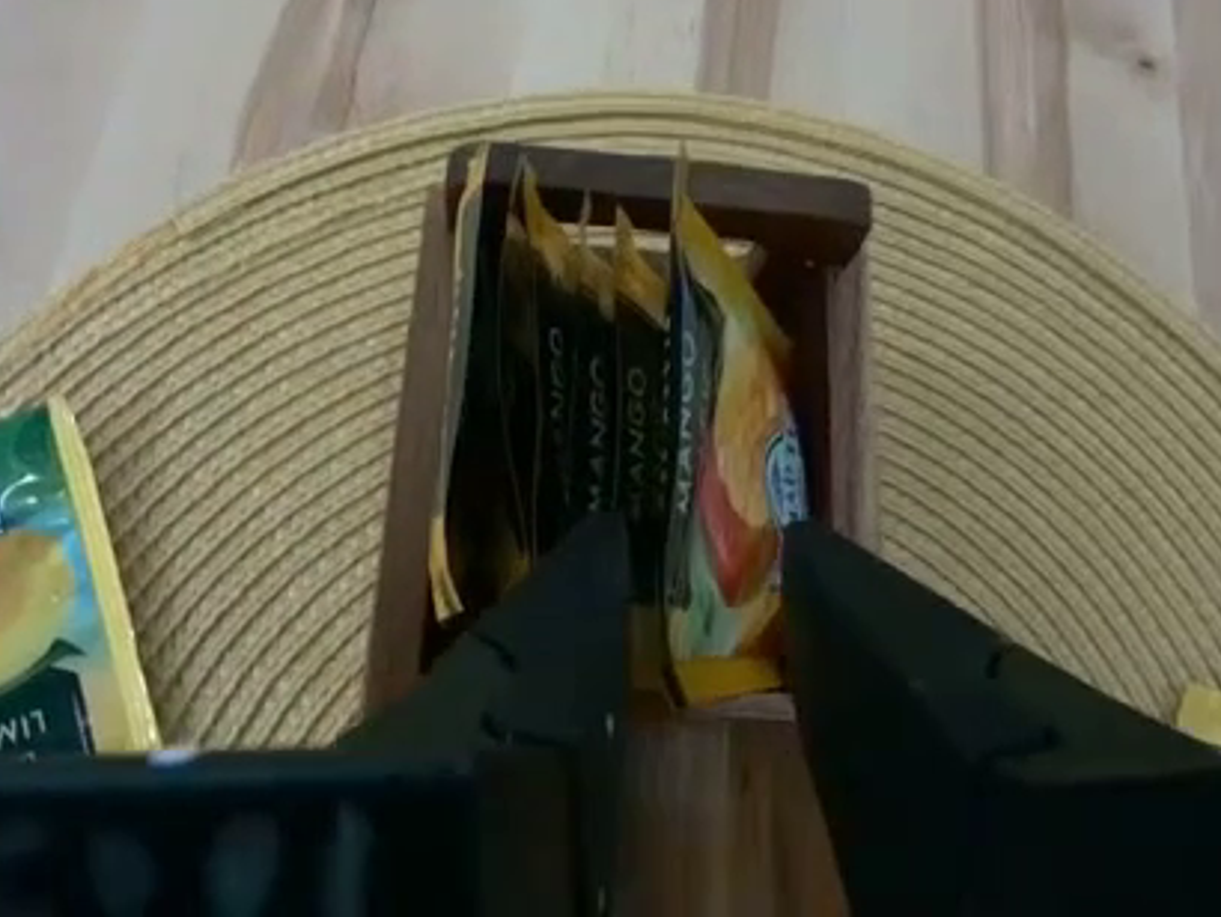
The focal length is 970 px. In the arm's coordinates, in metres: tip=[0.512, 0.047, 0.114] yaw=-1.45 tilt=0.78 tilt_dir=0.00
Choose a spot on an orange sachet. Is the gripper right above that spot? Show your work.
Orange sachet: at (734, 477)
Going straight down, the gripper lands at: (689, 597)
Offset right in the image: about 0.006 m
Offset up in the image: about 0.016 m
Image right, in the arm's axes = (cos(yaw), sin(yaw)) = (cos(-1.45), sin(-1.45)) = (0.121, -0.993)
Image up, in the arm's axes = (-sin(yaw), cos(yaw)) = (0.993, 0.121)
Move = offset right * image right + offset up * image up = 0.006 * (0.121, -0.993) + 0.016 * (0.993, 0.121) = (0.017, -0.004) m
Goal = tip + move = (0.512, 0.047) + (0.017, -0.004) = (0.529, 0.043) m
Length of the move = sqrt(0.017^2 + (-0.004)^2) = 0.017 m
Lined up (within 0.02 m)? 0.017 < 0.02, so yes
